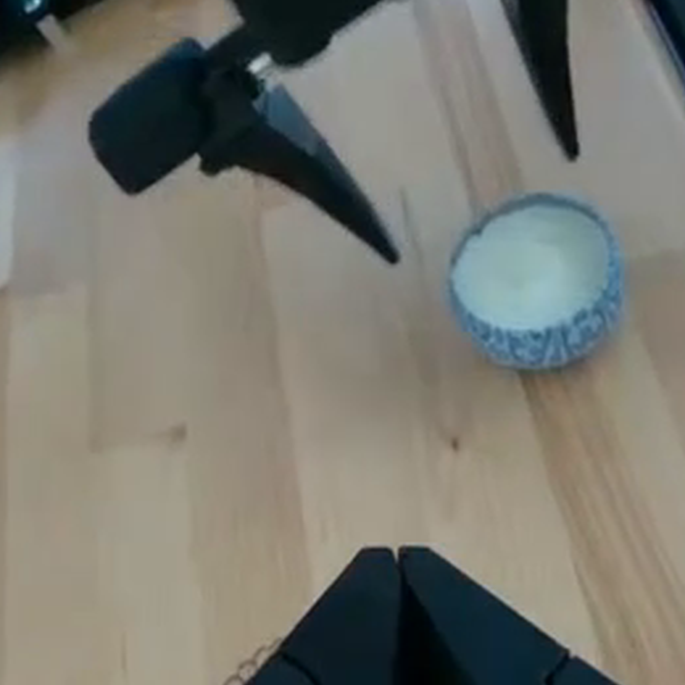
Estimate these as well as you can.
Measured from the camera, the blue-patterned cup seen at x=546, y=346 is 299 mm away.
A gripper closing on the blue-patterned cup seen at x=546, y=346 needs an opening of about 59 mm.
